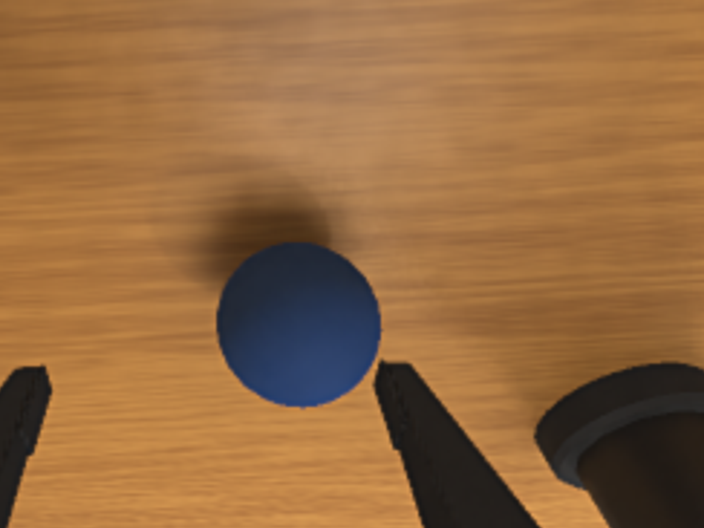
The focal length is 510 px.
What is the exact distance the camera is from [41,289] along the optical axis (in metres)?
0.174

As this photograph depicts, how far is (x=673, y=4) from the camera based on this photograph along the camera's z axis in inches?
6.82

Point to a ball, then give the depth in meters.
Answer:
(298, 324), 0.152 meters

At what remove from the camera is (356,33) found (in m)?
0.149

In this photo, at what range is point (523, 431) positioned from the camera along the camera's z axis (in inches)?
12.65
